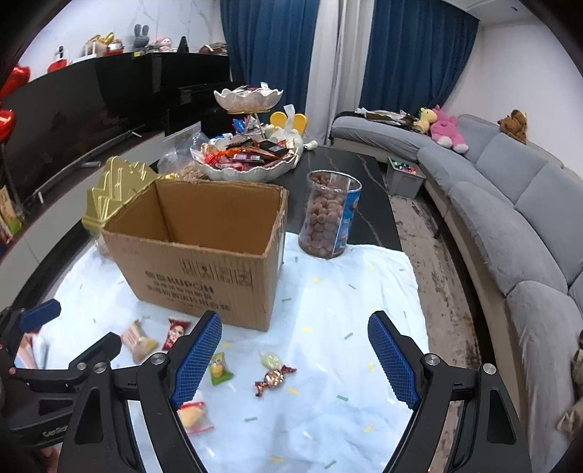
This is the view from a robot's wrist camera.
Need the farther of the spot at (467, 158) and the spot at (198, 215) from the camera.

the spot at (467, 158)

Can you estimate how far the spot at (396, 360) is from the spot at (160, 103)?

200.8 centimetres

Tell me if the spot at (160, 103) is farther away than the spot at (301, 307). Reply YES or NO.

YES

